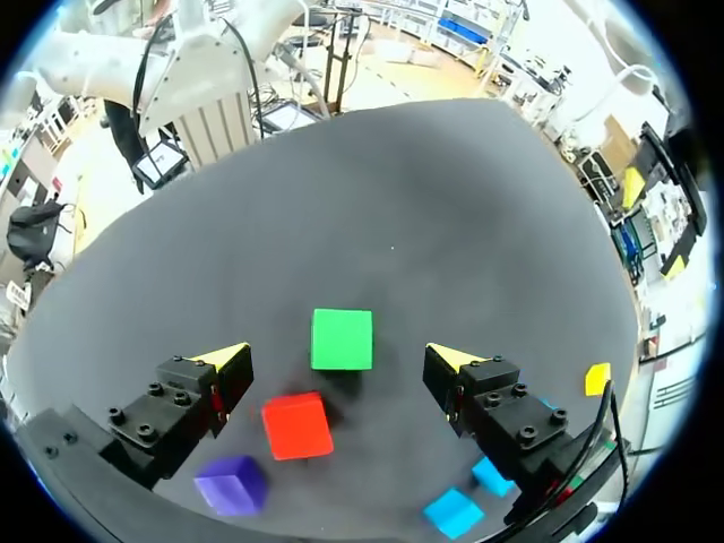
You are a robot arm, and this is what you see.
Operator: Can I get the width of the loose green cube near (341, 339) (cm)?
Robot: roughly 3.0 cm
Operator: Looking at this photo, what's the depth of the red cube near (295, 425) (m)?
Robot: I'd say 0.093 m.
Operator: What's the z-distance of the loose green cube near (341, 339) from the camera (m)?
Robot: About 0.112 m from the camera.
